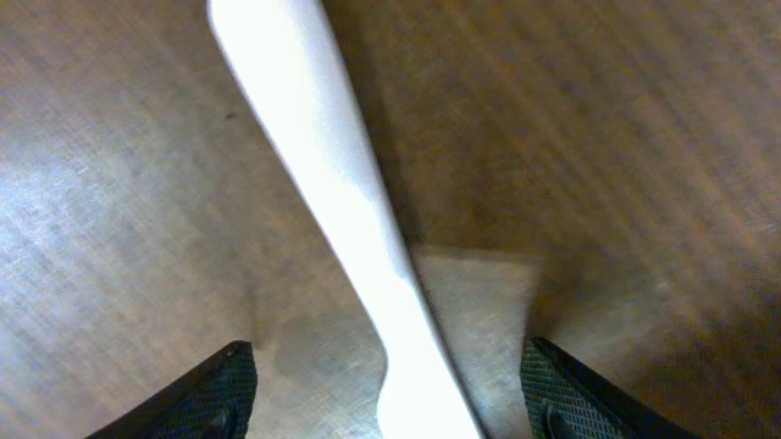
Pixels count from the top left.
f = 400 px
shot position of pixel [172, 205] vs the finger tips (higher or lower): Higher
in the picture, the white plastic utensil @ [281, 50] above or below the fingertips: Above
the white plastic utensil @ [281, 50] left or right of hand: Left
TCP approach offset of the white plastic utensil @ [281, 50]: 23 millimetres
